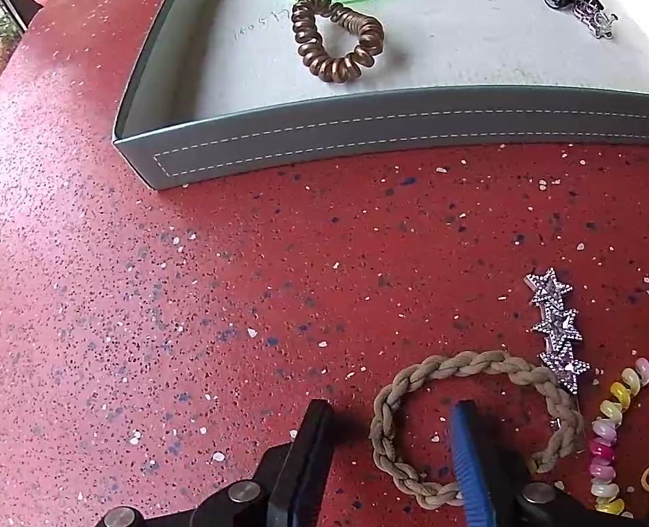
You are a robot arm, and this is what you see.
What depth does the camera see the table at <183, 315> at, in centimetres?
14.8 centimetres
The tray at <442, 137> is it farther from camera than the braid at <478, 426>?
yes
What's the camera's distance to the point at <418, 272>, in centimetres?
14.2 centimetres
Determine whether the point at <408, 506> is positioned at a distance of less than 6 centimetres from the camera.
no
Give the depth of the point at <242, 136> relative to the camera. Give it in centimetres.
14.6 centimetres
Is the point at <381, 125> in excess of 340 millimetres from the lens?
no
